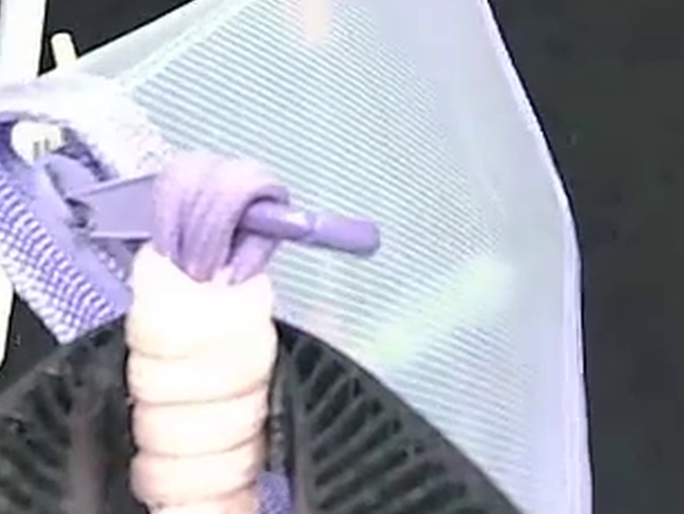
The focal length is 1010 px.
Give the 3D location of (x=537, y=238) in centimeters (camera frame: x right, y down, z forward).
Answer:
(6.0, -0.6, 31.8)

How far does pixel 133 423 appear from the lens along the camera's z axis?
0.12 m

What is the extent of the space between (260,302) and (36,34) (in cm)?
18.2

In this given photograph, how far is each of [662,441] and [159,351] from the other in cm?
25.8

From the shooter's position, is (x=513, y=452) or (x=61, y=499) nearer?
(x=61, y=499)

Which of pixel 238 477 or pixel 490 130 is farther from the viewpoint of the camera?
pixel 490 130

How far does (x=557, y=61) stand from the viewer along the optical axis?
0.33 m

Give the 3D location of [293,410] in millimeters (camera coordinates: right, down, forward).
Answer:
(-5, 17, 113)

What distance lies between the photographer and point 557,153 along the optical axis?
33.0cm

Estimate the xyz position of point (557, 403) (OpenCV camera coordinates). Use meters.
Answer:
(0.064, 0.044, 0.314)

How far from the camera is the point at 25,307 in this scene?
0.888ft

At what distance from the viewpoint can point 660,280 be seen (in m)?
0.34

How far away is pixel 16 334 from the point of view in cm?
27.0

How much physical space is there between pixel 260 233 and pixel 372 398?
23 millimetres

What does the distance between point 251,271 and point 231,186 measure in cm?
1.1

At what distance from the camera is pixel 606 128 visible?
0.34 metres

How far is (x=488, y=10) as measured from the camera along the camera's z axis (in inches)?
12.57

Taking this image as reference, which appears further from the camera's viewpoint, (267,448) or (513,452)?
(513,452)

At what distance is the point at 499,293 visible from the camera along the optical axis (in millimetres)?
297

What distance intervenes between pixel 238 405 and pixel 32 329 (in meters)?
0.17
